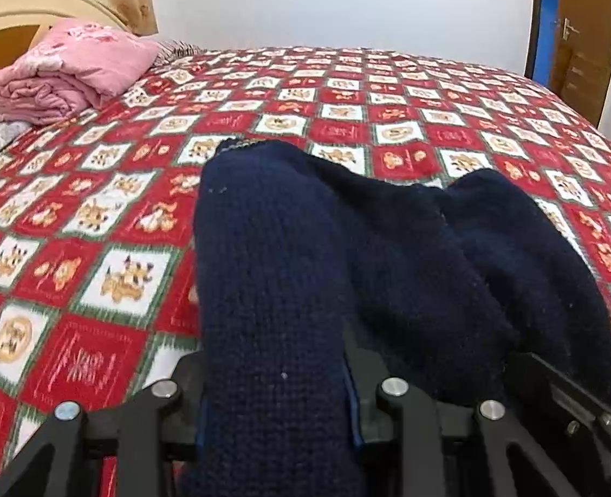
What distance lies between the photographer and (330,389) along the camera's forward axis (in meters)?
0.08

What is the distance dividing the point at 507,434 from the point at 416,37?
2237 millimetres

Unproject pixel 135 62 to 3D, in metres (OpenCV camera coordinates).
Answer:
(-0.549, -0.616, 0.862)

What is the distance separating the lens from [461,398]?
0.372ft

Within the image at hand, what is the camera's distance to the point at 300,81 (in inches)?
28.84

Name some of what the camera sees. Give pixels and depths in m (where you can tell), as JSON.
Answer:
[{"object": "navy knitted sweater", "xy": [290, 250], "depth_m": 0.124}, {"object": "folded pink quilt", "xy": [67, 71], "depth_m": 0.606}, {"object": "brown door", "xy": [582, 1]}, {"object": "red checked bedspread", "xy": [73, 250], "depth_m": 0.296}]

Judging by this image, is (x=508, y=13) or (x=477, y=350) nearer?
(x=477, y=350)

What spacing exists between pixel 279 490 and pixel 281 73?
35.82 inches

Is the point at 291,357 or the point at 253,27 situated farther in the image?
the point at 253,27

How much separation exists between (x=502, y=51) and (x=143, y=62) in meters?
2.19

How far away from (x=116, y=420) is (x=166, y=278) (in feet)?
0.73

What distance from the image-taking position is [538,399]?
0.09m

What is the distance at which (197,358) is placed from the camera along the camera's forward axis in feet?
0.29

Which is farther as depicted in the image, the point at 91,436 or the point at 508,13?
the point at 508,13

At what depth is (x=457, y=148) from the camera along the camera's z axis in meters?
0.46

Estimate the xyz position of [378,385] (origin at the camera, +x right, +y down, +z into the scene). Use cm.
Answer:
(2.0, 3.7, 8.3)

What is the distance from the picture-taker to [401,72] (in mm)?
855

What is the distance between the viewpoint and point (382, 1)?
1560 mm
